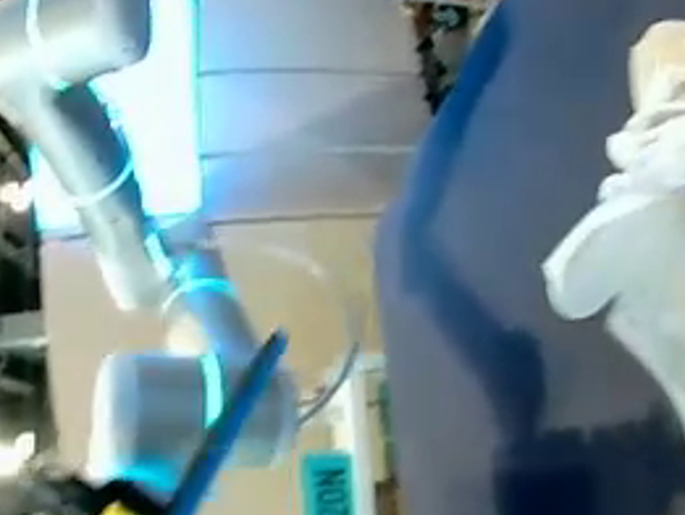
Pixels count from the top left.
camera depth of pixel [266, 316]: 228.1 centimetres
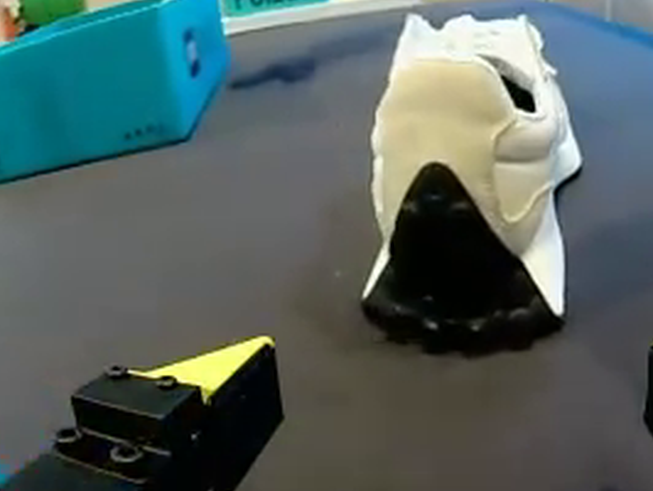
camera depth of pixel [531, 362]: 20.3 centimetres
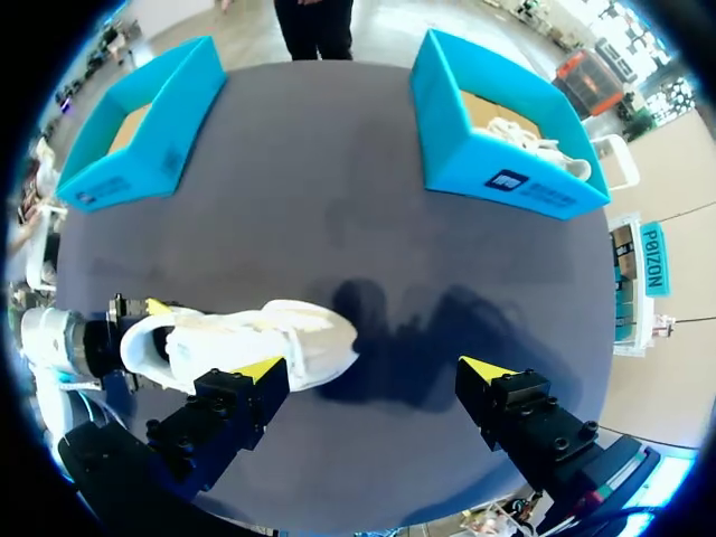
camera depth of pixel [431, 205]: 33.2 centimetres
